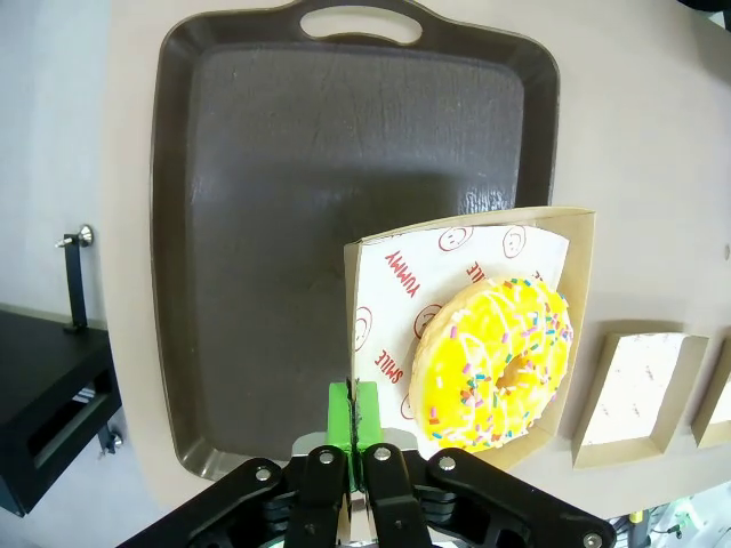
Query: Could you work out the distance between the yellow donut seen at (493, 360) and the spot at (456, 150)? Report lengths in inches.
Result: 6.9
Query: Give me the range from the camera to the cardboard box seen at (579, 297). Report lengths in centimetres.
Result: 19.2
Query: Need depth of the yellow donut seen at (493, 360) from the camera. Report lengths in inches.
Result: 6.6
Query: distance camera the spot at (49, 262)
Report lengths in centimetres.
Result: 115.7
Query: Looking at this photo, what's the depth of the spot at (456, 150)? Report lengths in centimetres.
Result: 28.6
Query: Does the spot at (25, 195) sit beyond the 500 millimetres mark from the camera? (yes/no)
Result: Yes
